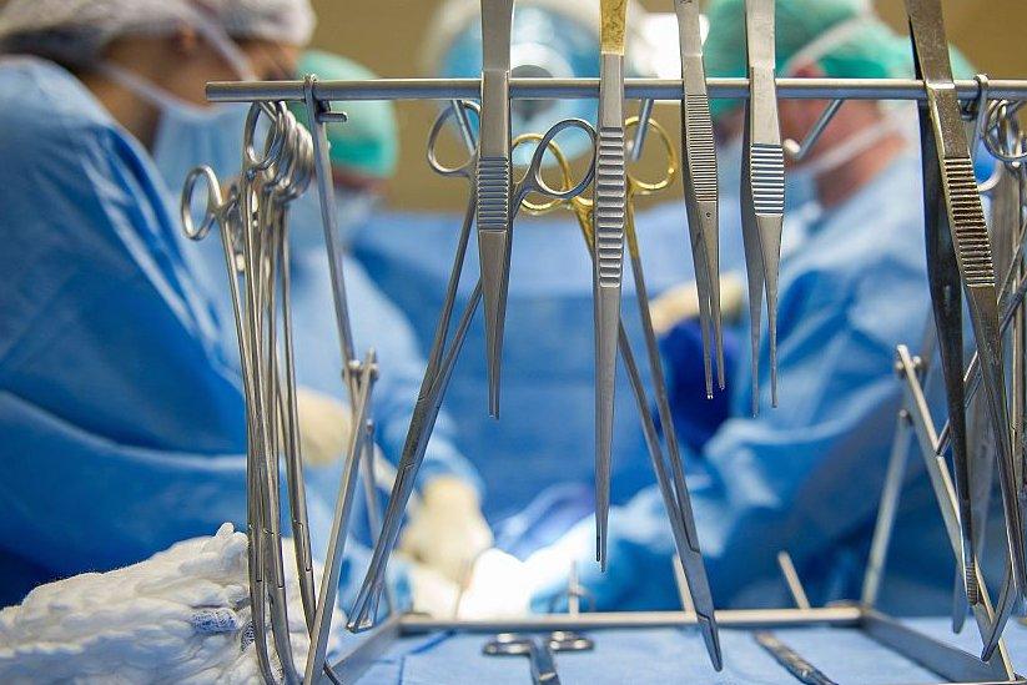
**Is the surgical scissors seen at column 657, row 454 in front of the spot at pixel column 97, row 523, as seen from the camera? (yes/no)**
Yes.

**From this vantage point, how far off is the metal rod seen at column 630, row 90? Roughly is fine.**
The metal rod seen at column 630, row 90 sits about 512 mm away.

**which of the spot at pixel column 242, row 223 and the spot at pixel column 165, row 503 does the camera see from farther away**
The farther one is the spot at pixel column 165, row 503.

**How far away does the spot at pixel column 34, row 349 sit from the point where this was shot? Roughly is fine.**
Close to 687 mm.

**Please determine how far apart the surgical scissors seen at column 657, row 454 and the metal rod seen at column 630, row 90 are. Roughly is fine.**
My estimate is 150 mm.

